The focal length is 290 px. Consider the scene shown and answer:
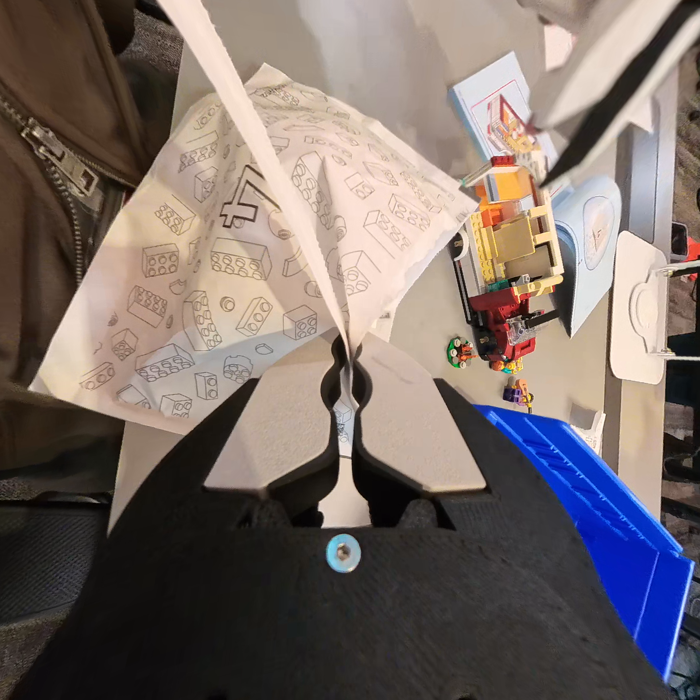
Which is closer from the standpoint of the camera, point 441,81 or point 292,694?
point 292,694

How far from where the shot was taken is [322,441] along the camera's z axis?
7.4 centimetres

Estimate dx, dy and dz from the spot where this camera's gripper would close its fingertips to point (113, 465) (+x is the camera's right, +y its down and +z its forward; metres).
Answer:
(-0.265, 0.138, 0.186)

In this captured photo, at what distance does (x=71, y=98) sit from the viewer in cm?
15.6

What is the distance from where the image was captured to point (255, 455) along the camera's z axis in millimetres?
71

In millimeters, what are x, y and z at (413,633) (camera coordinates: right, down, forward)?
(9, 40, 41)

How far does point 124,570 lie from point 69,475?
1.243 ft

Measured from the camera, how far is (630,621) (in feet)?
1.02

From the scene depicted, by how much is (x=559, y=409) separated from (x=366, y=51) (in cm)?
45.1

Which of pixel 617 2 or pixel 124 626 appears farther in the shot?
pixel 617 2

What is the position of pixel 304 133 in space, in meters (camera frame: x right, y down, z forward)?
(-0.022, -0.104, 0.142)

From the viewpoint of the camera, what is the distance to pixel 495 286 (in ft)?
0.95

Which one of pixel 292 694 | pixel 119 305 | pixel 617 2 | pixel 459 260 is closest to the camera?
pixel 292 694

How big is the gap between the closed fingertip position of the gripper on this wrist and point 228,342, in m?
0.06

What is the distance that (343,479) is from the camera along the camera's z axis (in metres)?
0.25

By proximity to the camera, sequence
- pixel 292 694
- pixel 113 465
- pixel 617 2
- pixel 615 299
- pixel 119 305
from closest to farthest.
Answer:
pixel 292 694
pixel 617 2
pixel 119 305
pixel 113 465
pixel 615 299

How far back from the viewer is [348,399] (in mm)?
155

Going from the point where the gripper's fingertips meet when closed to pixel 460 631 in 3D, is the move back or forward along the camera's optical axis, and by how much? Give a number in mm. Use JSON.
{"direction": "back", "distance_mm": 103}

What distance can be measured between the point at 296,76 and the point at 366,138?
0.15 meters

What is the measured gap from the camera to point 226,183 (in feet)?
0.49

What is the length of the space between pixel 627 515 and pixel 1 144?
52.1 cm

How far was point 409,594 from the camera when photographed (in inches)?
1.78

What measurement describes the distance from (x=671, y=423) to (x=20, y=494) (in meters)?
3.70

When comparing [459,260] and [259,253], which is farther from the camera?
[459,260]

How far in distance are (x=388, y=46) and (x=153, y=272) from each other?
305mm

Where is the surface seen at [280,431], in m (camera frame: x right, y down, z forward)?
(-0.018, 0.021, 0.077)

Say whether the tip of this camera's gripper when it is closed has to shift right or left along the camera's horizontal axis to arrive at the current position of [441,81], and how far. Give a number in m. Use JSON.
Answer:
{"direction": "right", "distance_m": 0.097}
